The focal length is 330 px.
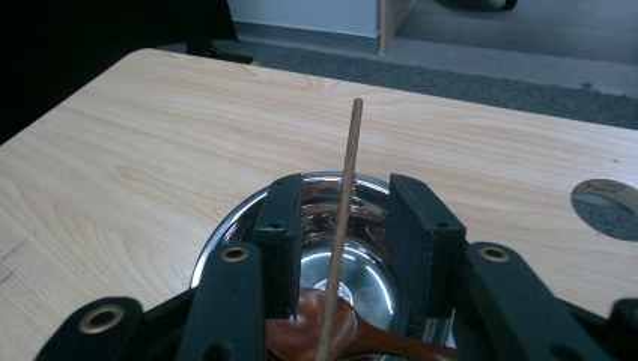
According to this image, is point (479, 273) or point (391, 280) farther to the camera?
point (391, 280)

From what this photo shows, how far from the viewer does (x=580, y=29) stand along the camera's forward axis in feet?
4.470

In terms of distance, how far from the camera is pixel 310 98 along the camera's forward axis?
334 millimetres

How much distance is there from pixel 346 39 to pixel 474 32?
57.1 centimetres

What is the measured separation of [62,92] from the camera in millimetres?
1126

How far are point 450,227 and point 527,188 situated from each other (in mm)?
205

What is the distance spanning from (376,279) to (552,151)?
0.178m

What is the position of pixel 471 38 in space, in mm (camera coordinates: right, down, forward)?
(676, -624, 1426)

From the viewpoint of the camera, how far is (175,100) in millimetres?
364

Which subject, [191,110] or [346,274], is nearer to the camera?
[346,274]

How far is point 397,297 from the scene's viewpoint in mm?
191

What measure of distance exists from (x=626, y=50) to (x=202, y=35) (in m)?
1.663

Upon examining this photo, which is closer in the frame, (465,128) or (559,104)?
(465,128)

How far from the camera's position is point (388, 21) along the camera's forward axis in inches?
54.77

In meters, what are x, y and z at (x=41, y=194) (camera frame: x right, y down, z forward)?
(-0.254, 0.013, 0.297)

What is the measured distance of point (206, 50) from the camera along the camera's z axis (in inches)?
55.32

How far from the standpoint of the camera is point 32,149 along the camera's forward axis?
1.122 feet
